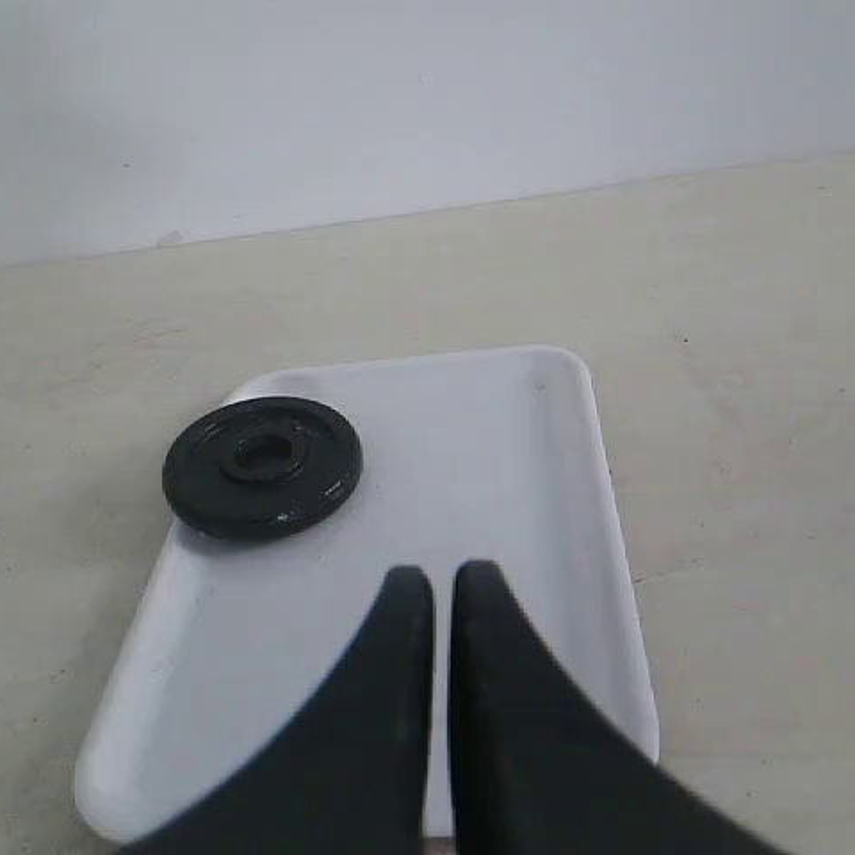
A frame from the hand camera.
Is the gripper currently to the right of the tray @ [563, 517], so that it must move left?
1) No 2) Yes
1
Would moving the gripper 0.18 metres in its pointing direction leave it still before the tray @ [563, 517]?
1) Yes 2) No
1
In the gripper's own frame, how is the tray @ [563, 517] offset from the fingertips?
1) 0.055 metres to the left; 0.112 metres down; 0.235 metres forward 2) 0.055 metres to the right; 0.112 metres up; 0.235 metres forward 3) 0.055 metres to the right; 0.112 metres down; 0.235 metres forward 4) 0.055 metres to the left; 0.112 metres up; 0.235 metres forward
3
